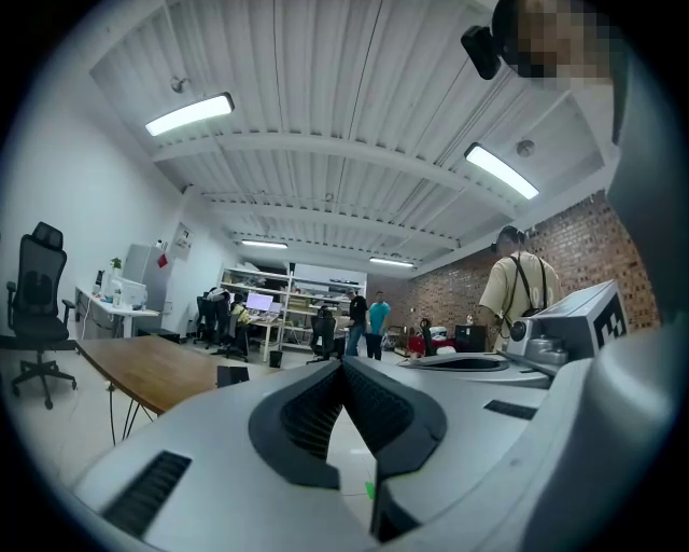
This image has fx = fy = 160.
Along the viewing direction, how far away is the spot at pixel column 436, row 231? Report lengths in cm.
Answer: 308
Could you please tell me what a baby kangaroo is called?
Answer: A joey.
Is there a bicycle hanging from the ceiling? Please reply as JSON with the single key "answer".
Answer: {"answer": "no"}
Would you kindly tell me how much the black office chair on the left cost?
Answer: I'm sorry, but the photo can't tell me what the chair cost.
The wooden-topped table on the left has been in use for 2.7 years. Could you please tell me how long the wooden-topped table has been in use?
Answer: It has been in use for 2.7 years.
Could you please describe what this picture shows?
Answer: A wide-angle view past a gripper's dark jaws shows a workshop-like office with desks, office chairs, shelves, a brick wall and several people under a white ribbed ceiling.
